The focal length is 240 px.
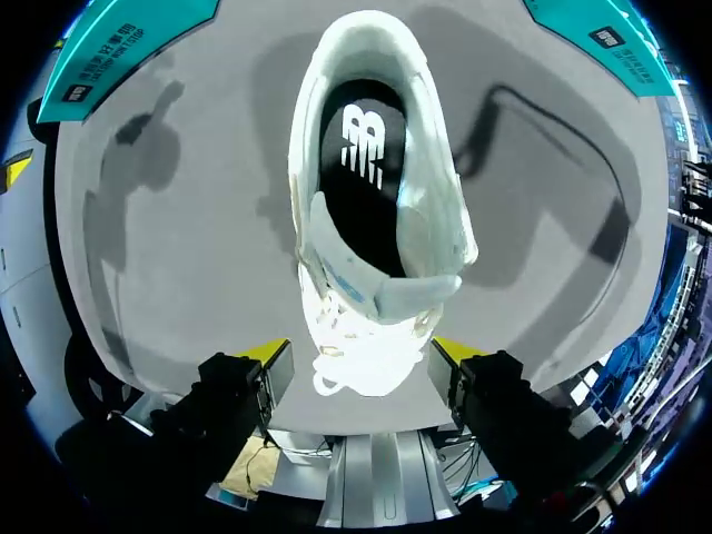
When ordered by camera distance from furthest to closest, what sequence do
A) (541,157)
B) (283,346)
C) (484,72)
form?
(541,157) > (484,72) > (283,346)

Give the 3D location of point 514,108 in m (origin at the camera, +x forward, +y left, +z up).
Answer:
(0.168, -0.157, 0.151)

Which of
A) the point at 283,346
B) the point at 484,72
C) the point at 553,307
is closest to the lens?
the point at 283,346

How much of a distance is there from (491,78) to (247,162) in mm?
254

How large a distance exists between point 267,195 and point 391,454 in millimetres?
638

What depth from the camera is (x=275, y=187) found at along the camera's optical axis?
0.195 m

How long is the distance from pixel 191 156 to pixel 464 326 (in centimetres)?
34.6

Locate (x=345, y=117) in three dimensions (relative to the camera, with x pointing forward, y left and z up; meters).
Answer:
(0.141, 0.011, 0.095)

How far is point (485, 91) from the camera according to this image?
0.165 metres

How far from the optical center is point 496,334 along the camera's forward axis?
0.795 feet

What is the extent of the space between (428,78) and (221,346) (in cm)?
33.3

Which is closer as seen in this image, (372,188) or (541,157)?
(372,188)

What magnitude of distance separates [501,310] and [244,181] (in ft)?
0.993

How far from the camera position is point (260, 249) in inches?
8.33

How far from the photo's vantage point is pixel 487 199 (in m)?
0.197

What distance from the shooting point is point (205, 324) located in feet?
0.781

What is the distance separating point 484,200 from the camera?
198 mm

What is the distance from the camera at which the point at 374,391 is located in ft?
0.618

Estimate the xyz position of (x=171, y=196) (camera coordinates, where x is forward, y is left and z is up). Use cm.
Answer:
(19.3, 20.8, 6.6)

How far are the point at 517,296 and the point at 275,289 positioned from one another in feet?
0.879

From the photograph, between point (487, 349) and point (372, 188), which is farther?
point (487, 349)

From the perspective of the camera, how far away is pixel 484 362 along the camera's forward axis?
0.069 metres

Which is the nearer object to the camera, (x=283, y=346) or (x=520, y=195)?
(x=283, y=346)
